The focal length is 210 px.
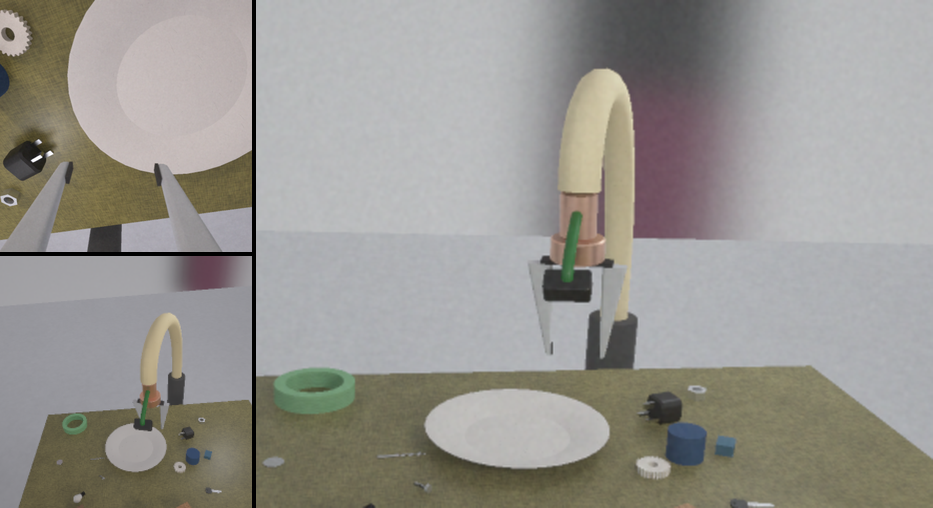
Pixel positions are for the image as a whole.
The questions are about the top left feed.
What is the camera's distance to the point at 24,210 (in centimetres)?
36.0

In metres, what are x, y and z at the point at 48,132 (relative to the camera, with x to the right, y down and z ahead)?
(-0.101, 0.008, 0.270)

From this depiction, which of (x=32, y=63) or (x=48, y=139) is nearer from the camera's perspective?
(x=32, y=63)

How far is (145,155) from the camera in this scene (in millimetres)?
272

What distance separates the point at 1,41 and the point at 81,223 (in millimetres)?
317

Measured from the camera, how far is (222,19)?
0.197 meters

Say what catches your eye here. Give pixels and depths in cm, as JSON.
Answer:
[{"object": "nut", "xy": [12, 195], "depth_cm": 32.2}, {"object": "plug", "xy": [26, 159], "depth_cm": 25.4}, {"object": "gear", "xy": [1, 37], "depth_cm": 19.9}, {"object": "plate", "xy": [176, 80], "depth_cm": 22.9}]

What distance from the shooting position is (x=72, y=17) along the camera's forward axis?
0.199m

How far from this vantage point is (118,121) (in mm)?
251

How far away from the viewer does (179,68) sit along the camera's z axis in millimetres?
222

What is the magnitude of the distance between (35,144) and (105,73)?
0.441 feet

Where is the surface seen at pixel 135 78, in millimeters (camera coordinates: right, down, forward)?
(10, -51, 227)

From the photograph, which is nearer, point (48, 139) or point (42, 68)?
point (42, 68)

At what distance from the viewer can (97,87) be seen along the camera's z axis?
0.225m

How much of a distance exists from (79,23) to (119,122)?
114 millimetres

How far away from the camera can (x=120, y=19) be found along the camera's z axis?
0.189 metres

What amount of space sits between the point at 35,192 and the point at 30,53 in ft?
0.741
